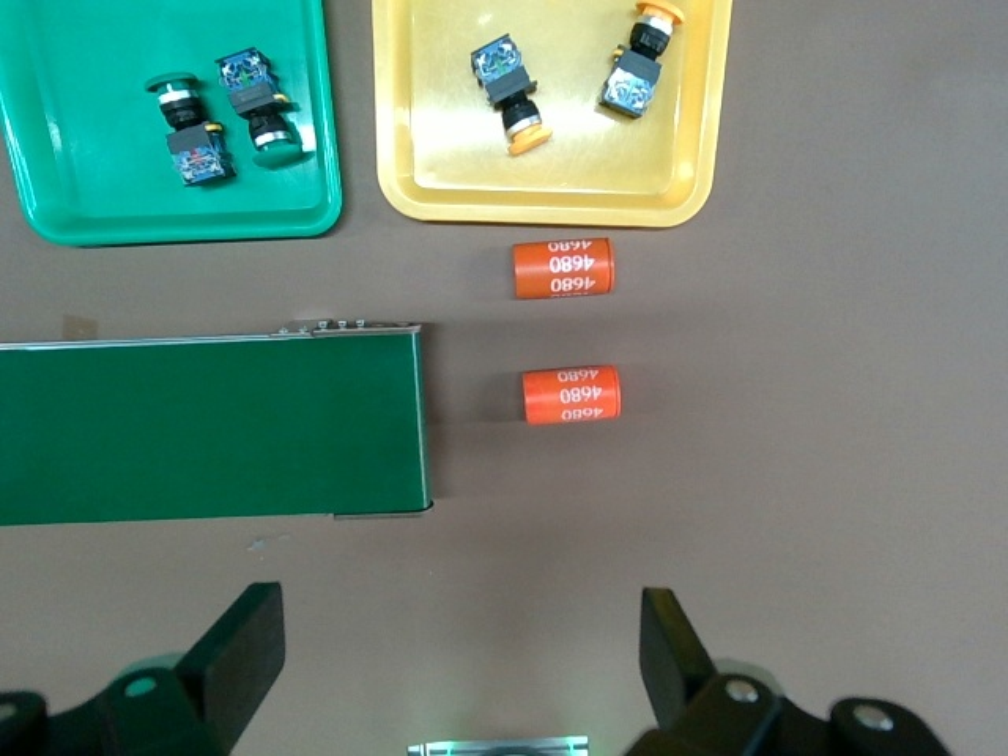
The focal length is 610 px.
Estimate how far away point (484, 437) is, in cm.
56.8
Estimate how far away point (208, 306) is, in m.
0.53
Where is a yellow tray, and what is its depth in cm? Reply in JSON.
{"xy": [552, 175], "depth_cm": 50.5}
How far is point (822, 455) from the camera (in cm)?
58.0
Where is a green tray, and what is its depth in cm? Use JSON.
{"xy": [95, 221], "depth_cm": 50.0}
